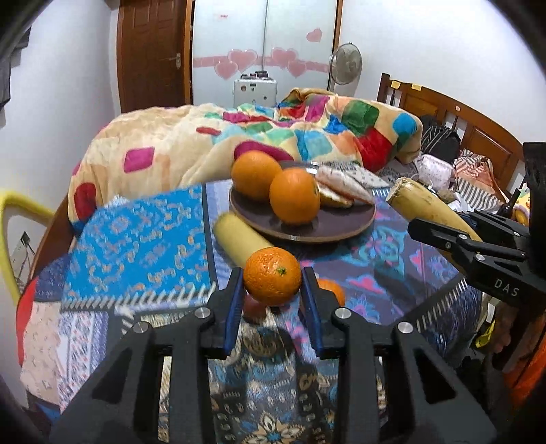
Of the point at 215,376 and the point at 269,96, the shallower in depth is the point at 215,376.
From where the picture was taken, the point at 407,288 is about 179mm away.
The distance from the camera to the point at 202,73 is 1522mm.
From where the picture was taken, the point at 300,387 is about 113mm away.
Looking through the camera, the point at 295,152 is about 555mm away.
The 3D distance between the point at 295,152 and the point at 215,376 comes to 540mm.
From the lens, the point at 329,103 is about 774mm away.
